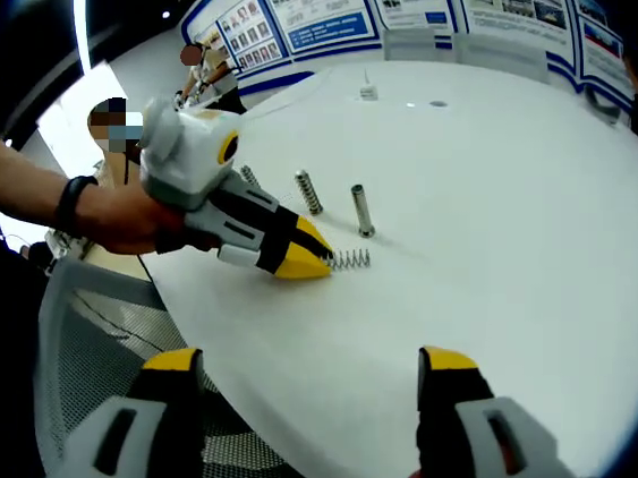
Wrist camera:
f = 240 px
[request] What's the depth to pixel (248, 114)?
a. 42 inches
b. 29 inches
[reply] b.
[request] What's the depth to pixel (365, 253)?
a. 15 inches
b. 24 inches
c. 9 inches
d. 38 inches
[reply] c.
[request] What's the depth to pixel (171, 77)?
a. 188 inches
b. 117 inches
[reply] b.
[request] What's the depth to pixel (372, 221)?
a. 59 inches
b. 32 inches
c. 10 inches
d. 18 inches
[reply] c.
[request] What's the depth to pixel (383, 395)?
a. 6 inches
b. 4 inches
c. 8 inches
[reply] a.
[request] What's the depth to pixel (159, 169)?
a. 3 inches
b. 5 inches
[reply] b.
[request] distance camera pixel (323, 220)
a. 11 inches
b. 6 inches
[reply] a.
